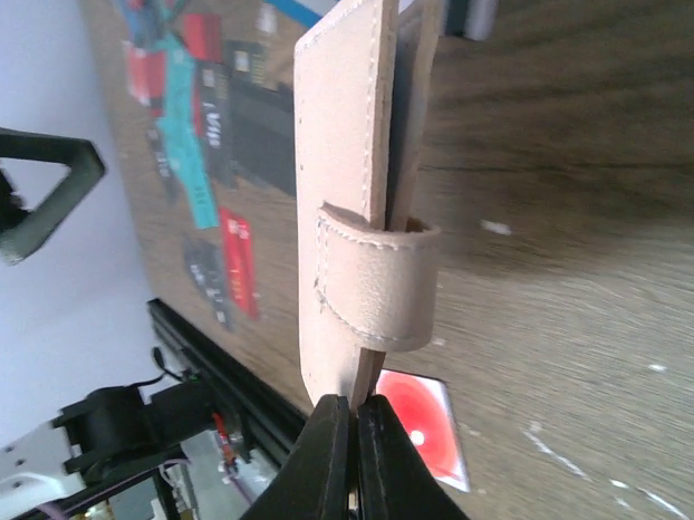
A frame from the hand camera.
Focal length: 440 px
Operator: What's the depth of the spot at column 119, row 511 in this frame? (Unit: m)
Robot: Approx. 1.235 metres.
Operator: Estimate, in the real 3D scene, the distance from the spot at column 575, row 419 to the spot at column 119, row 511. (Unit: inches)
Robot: Approx. 58.1 inches.
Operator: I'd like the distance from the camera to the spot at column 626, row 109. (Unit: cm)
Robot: Approx. 10.9 centimetres.
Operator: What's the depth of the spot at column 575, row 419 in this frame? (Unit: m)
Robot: Approx. 0.143 metres.
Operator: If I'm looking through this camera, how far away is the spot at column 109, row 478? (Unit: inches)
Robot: Approx. 16.0 inches.
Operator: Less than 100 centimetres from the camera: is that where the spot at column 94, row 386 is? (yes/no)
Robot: Yes.
